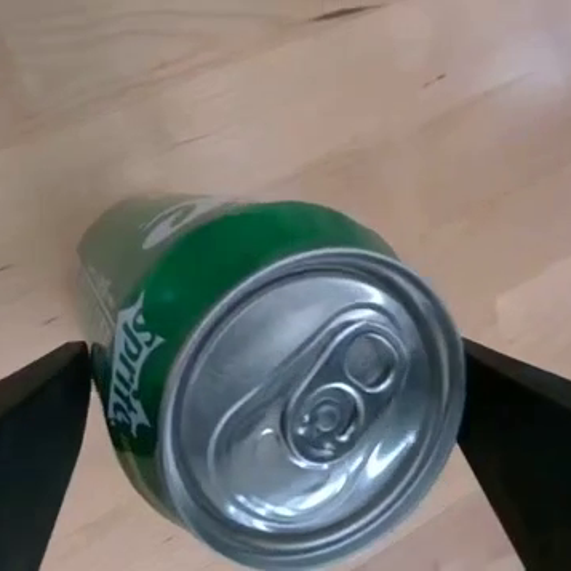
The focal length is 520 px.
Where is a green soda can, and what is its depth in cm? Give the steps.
Position in the image: (247, 379)
Edge pixels: (96, 388), (465, 373)
Size in the image = √((465 − 96)² + (388 − 373)²) = 369 px
Actual size ≈ 6.9 cm
Depth = focal length × actual size ÷ size in the image = 520 × 6.9 ÷ 369 = 9.7 cm
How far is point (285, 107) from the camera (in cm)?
21.6
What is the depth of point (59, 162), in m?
0.191
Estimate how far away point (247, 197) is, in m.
0.216
